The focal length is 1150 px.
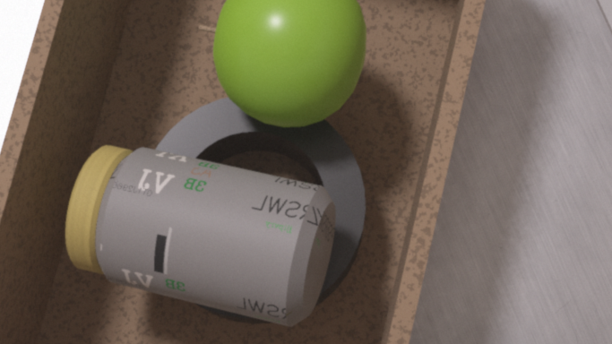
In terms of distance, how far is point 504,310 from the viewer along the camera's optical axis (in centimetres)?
62.1

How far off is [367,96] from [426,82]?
33 millimetres

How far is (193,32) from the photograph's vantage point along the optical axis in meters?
0.653

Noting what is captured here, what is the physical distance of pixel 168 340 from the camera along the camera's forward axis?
2.037ft

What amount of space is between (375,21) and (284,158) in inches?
3.70

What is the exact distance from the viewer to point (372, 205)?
631 mm

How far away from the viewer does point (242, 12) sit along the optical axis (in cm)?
53.3

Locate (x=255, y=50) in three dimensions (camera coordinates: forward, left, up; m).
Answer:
(0.528, 0.023, 0.056)

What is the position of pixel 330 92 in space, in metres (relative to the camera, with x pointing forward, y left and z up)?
(0.540, -0.011, 0.037)

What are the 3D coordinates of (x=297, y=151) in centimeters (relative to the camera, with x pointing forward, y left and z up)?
(60.5, 0.5, 1.1)

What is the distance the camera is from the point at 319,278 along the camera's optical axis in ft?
1.782

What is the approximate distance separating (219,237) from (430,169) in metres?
0.099

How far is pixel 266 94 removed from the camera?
53.6 cm

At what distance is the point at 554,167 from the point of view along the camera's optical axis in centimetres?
63.5

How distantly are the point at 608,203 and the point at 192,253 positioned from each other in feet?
0.811

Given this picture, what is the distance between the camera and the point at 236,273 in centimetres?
50.9
